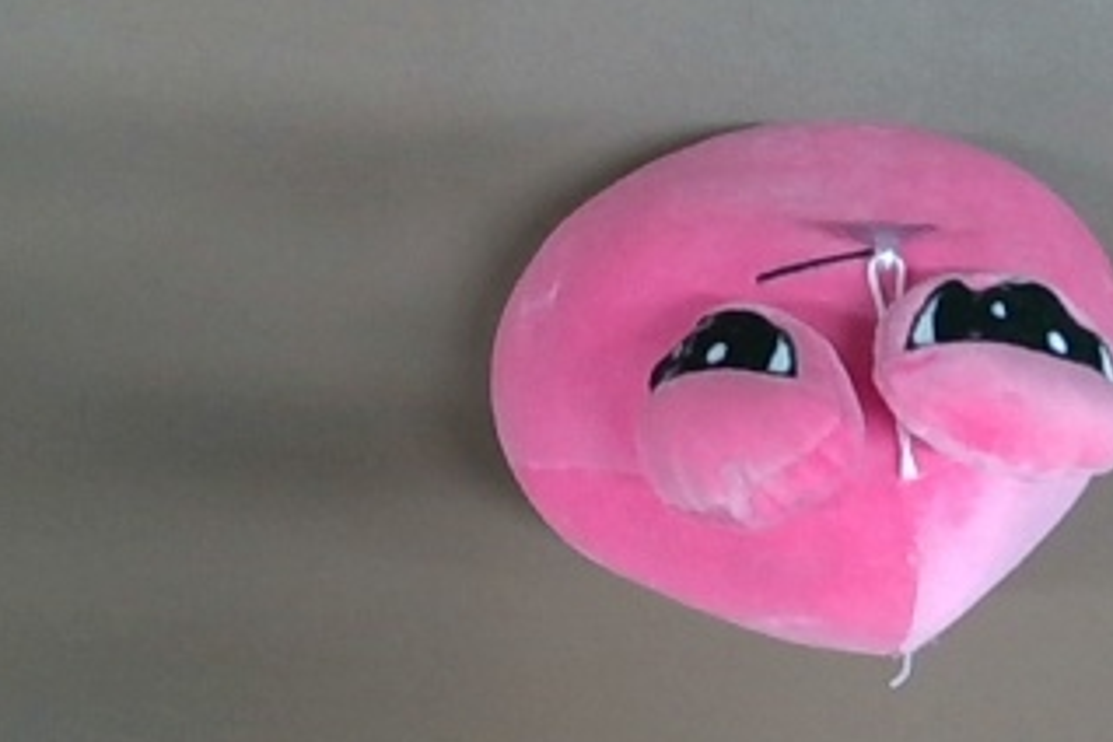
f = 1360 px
(1) Test: the pink toy width greater than 0.08 m?
Solution: yes
